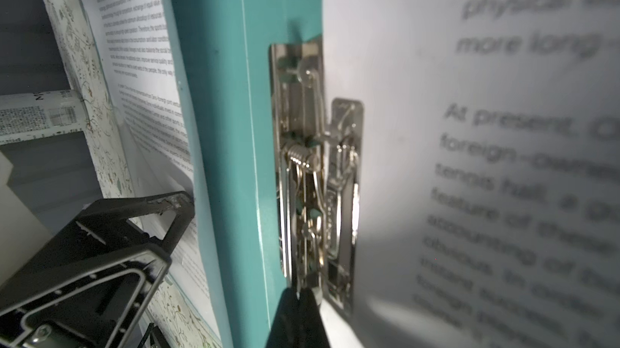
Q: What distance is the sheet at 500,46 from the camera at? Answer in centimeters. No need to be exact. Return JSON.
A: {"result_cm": 4}
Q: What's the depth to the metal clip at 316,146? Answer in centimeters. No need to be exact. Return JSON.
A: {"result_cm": 8}
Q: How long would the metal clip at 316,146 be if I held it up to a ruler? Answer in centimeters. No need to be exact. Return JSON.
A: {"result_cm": 8}
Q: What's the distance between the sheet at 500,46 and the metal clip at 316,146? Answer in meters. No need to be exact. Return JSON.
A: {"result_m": 0.05}
